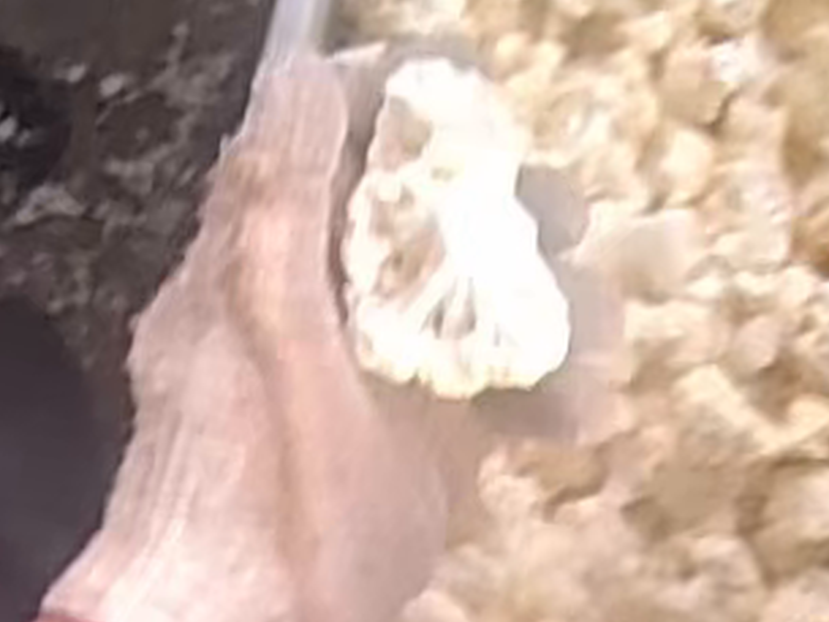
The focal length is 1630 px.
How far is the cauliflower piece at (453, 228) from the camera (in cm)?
39.3
